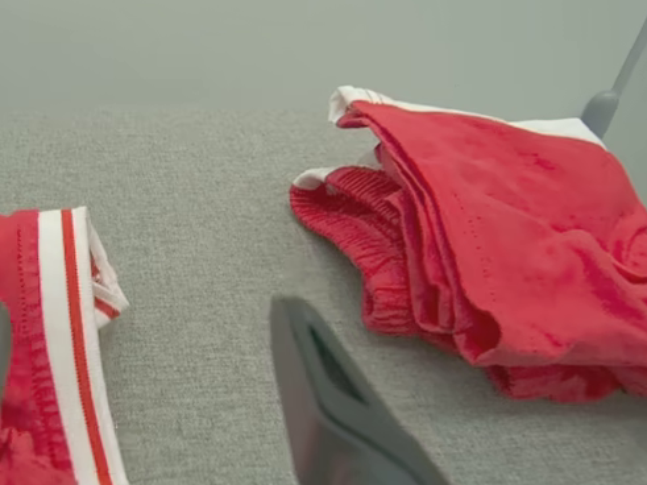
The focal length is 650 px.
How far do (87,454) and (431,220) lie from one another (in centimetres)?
13.9

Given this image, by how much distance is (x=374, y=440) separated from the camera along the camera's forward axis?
8.1 cm

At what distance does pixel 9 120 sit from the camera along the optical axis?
35.1 cm

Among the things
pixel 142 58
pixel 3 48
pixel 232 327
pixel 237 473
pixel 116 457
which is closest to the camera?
pixel 116 457

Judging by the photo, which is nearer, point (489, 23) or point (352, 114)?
point (352, 114)

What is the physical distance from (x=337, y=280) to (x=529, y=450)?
0.091m

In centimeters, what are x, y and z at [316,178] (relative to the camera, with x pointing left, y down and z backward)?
(0.4, -2.8, -30.5)

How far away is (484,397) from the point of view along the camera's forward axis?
0.248 meters

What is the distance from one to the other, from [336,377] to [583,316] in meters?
0.160

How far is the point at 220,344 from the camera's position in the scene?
0.759 ft

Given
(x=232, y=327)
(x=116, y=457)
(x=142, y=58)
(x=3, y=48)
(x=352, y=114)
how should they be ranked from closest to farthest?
(x=116, y=457) → (x=232, y=327) → (x=352, y=114) → (x=3, y=48) → (x=142, y=58)

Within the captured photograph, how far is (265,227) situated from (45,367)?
153mm

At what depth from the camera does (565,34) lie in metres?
0.917

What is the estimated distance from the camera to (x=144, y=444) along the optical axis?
188 millimetres

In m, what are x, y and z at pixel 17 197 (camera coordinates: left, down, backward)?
(0.138, -0.022, -0.276)

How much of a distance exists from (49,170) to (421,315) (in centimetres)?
18.7

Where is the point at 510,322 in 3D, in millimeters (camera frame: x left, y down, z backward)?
(-53, 24, -218)

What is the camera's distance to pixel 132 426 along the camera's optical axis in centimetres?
19.2

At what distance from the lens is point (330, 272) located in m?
0.284

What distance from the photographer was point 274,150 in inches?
14.94

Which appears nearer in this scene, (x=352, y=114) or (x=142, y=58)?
(x=352, y=114)

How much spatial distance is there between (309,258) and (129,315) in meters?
0.088

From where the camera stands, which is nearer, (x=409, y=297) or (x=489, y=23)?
(x=409, y=297)
